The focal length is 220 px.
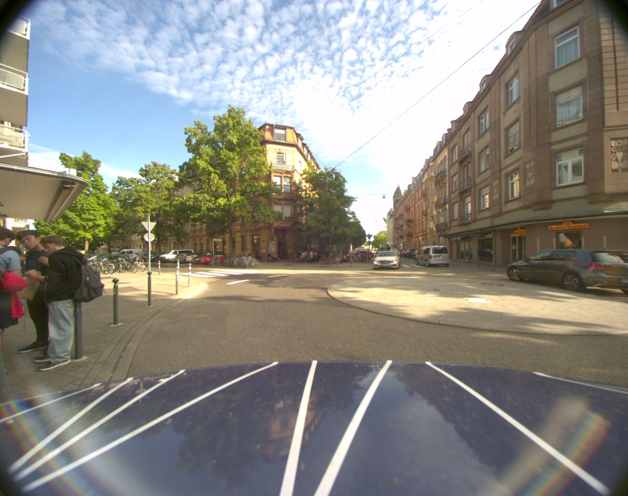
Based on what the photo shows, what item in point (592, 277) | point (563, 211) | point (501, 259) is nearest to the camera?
point (592, 277)

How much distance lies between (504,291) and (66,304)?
10882 millimetres

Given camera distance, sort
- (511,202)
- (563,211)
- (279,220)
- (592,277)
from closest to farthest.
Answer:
(592,277) < (563,211) < (511,202) < (279,220)

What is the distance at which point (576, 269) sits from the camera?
7071 millimetres

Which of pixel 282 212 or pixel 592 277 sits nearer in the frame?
pixel 592 277

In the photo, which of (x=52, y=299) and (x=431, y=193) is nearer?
(x=52, y=299)

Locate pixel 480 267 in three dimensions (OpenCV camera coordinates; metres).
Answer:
(13.09, 1.38, 17.50)

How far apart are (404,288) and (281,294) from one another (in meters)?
4.57

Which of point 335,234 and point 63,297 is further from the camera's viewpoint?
point 335,234

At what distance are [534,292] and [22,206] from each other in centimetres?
2004

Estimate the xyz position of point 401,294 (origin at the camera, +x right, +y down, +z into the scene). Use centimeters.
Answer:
(286, 146, 728)

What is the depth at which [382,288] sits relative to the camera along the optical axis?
27.9 feet

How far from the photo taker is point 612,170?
11.6m

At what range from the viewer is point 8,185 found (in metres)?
6.18

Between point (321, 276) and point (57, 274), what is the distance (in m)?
11.4

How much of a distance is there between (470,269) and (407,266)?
497 centimetres

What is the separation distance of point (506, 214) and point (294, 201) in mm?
21561

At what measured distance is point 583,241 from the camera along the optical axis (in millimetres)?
12229

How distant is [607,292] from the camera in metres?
6.40

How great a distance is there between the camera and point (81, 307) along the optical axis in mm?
2965

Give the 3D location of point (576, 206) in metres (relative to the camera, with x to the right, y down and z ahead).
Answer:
(14.84, -2.52, 12.54)

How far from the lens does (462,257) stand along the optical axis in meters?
25.4

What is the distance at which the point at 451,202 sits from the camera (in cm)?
2845
